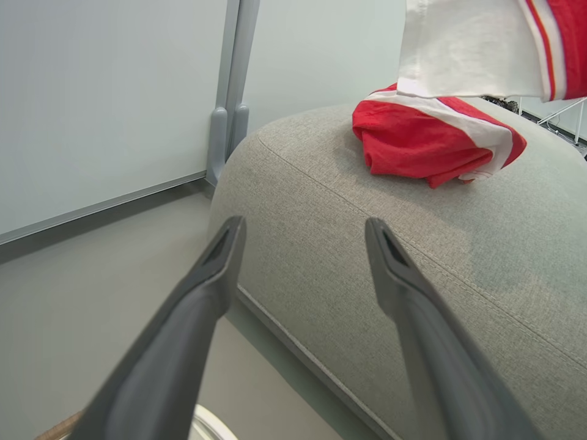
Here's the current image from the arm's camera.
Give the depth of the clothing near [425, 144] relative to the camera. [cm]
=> 32.2
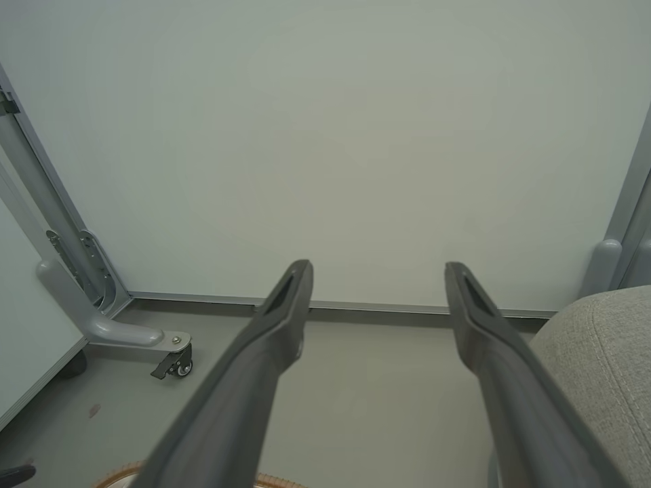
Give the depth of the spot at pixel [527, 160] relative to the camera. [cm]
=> 43.5
